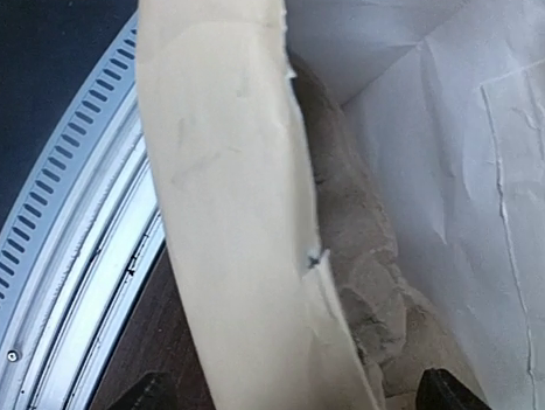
Tell me how far into the scene the spot at pixel (x=61, y=255) sits, measured from the camera.
Answer: Approx. 289mm.
How far from the camera would you say the spot at pixel (x=281, y=94) is?
Answer: Approx. 80mm.
Depth reading at the spot at pixel (x=39, y=48)?
Answer: Approx. 294mm.
How far off is the spot at pixel (x=102, y=22) from whoever took this picture?
Answer: Approx. 309mm.
